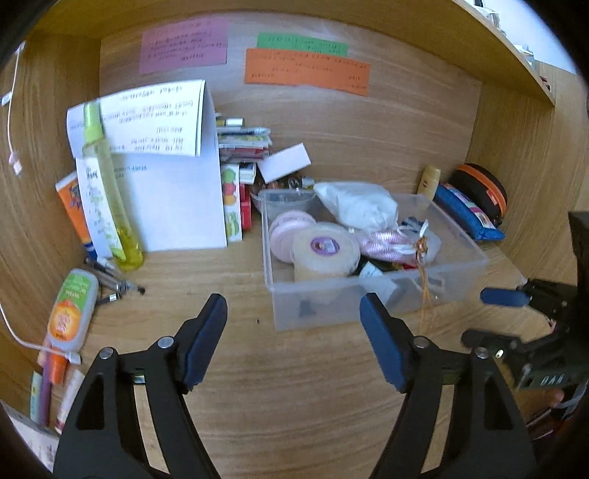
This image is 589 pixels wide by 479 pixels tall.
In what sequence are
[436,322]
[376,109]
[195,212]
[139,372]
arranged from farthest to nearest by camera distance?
[376,109] → [195,212] → [436,322] → [139,372]

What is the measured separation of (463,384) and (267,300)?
0.677 ft

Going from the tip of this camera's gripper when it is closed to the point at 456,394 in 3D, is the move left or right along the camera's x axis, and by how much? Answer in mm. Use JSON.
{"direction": "right", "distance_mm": 61}

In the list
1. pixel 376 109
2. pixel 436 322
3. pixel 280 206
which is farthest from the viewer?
pixel 376 109

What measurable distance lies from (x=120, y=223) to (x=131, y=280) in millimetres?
74

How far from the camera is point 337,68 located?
0.288 m

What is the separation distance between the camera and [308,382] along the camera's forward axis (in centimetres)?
16.6

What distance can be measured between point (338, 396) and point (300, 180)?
0.293 m

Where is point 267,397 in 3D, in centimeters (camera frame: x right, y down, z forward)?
(-2.2, 13.0, 15.3)

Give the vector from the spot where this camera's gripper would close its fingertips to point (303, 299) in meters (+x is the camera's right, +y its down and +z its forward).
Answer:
(0.008, 0.013, 0.044)

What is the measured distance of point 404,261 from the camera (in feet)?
0.737

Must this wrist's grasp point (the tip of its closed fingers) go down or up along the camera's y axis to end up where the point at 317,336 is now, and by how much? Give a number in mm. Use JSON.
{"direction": "down", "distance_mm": 60}

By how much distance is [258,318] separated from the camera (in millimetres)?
217

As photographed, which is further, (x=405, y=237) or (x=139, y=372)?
(x=405, y=237)

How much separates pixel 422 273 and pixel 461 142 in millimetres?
447

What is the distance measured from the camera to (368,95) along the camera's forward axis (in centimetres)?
32.4

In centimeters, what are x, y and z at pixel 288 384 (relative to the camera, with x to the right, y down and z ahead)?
(-0.5, 12.4, 16.4)

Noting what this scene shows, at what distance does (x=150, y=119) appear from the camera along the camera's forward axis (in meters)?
0.158

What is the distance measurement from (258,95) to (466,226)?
0.432 m

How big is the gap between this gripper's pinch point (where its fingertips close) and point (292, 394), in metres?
0.098

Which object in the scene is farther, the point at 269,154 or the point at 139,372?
the point at 269,154

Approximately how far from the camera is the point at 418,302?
22.0 cm

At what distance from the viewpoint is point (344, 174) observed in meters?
0.410

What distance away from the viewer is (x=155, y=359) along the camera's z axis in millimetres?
61

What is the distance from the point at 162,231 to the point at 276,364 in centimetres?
22.1

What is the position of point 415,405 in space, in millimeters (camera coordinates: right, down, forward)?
(34, 48, 45)

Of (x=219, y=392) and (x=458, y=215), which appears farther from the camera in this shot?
(x=458, y=215)
